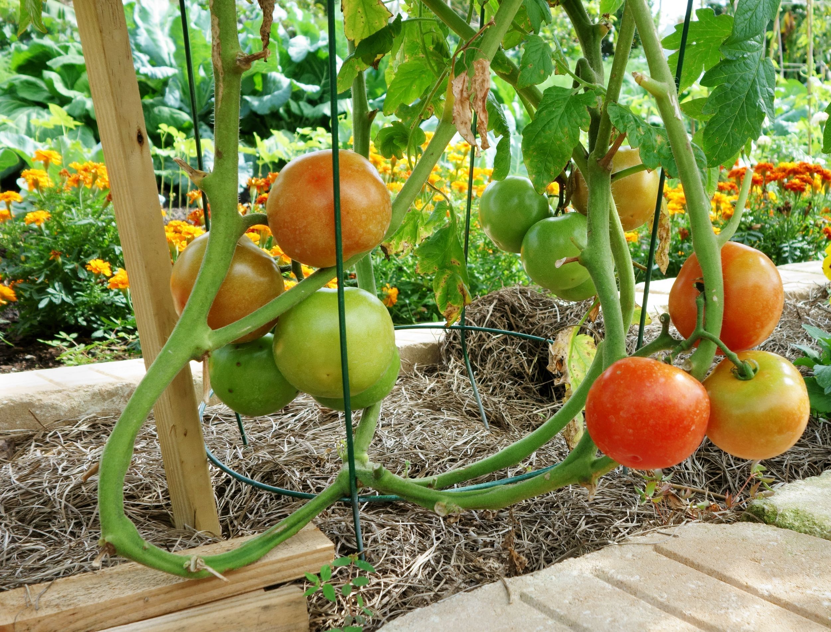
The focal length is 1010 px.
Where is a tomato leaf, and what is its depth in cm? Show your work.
Position in the image: (445, 270)
Opposite edges: (437, 205), (455, 321)
Size in pixels = sqrt((455 - 437)^2 + (321 - 205)^2) = 117 px
True size: about 8.9 cm
Depth = focal length * true size / size in pixels = 1010 * 8.9 / 117 = 76.8 cm
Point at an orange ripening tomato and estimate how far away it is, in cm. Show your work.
Position in the image: (317, 208)
Opposite edges: (269, 220), (389, 195)
Size in pixels = sqrt((389 - 269)^2 + (220 - 195)^2) = 123 px
True size: about 6.8 cm
Depth = focal length * true size / size in pixels = 1010 * 6.8 / 123 = 55.8 cm
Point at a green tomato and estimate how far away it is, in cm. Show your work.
Position in the image: (323, 343)
Opposite edges: (274, 358), (393, 328)
Size in pixels = sqrt((393 - 274)^2 + (358 - 328)^2) = 123 px
True size: about 7.1 cm
Depth = focal length * true size / size in pixels = 1010 * 7.1 / 123 = 58.3 cm
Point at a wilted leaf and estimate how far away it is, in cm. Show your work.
Position in the image: (571, 371)
Opposite edges: (571, 327), (572, 449)
Size in pixels = sqrt((572 - 571)^2 + (449 - 327)^2) = 122 px
True size: about 8.8 cm
Depth = focal length * true size / size in pixels = 1010 * 8.8 / 122 = 72.9 cm
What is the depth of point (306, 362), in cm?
58.3
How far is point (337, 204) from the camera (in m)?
0.550
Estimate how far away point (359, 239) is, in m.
0.573
